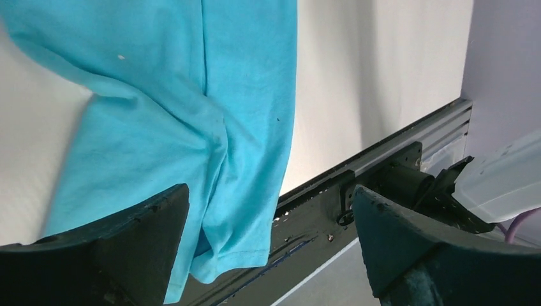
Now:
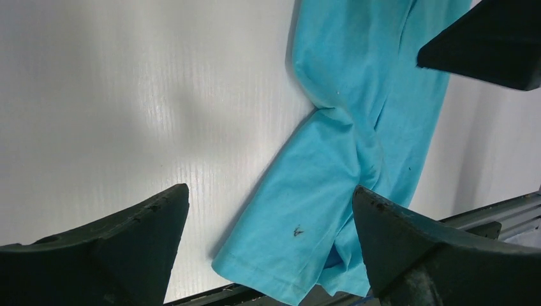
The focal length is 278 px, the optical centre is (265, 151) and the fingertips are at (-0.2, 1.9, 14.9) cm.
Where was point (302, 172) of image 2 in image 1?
[114, 166]
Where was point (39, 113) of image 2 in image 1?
out of view
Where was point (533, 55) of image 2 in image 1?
out of view
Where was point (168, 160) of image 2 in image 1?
out of view
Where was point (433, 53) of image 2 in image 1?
out of view
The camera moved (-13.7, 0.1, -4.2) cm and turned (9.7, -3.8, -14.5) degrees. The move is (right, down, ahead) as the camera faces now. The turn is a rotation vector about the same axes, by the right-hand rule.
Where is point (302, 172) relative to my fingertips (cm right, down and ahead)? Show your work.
In image 1: (114, 166)
Lens distortion: small
Without the rotation = (114, 166) rotated by (-9.7, 3.8, 14.5) degrees = (131, 177)
Disparity in x = 131 - 302 = -171 px
Pixels from centre = 131 - 265 = -134 px
Depth = (focal length * move right - pixels from centre * move ahead) / disparity = (278 * (-13.7) - (-134) * (-4.2)) / (-171) = (-3808.6 - 562.8) / (-171) = -4371.4 / (-171) = 25.6 cm
Right of the camera = (x - centre x) * depth / focal length = (302 - 265) * 25.6 / 278 = 3.4 cm
Down from the camera = (y - centre y) * depth / focal length = (172 - 151) * 25.6 / 278 = 1.9 cm
Offset = (right, down, depth) - fingertips = (3.4, 1.9, 25.6) - (-0.2, 1.9, 14.9) = (3.6, 0.0, 10.7) cm
Would the fingertips close on that exact spot? no
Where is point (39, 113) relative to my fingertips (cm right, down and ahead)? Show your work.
In image 1: out of view, so can't triangulate
Depth by eye ≈ 15.8 cm
Right of the camera = (x - centre x) * depth / focal length = (39 - 265) * 15.8 / 278 = -12.8 cm
Down from the camera = (y - centre y) * depth / focal length = (113 - 151) * 15.8 / 278 = -2.2 cm
Offset = (right, down, depth) - fingertips = (-12.8, -2.2, 15.8) - (-0.2, 1.9, 14.9) = (-12.6, -4.1, 0.9) cm
Would the fingertips close on that exact spot? no
